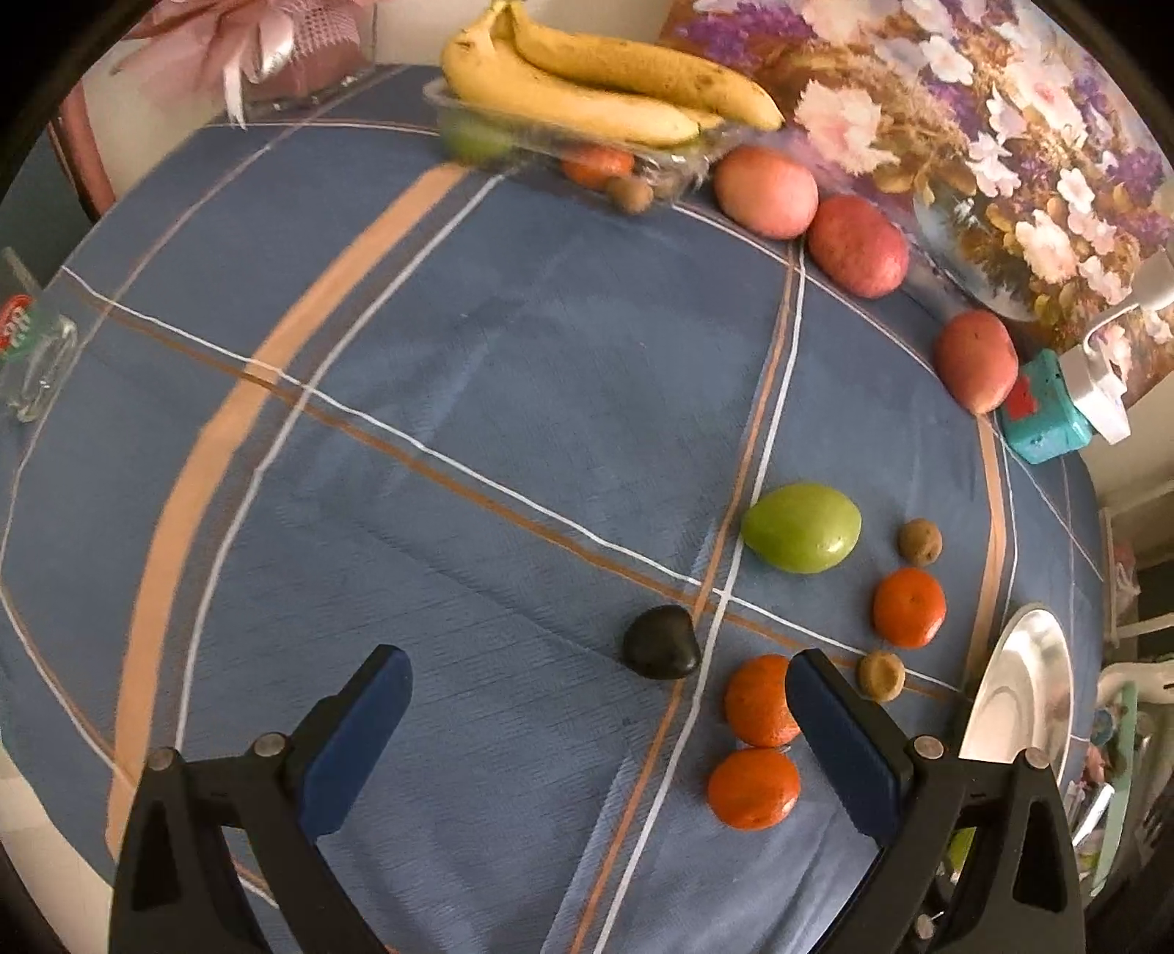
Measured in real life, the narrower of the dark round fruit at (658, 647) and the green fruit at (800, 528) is the dark round fruit.
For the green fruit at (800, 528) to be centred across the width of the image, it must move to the left.
